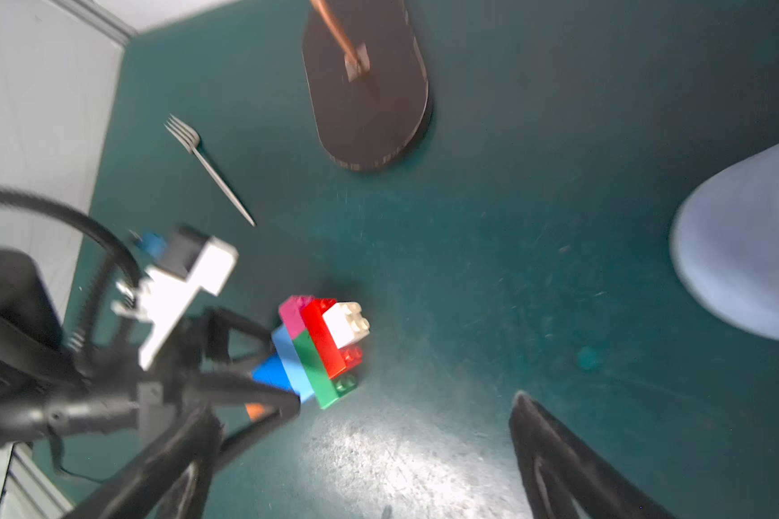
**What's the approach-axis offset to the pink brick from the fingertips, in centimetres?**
I'd say 15.8cm.

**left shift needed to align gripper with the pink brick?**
Yes

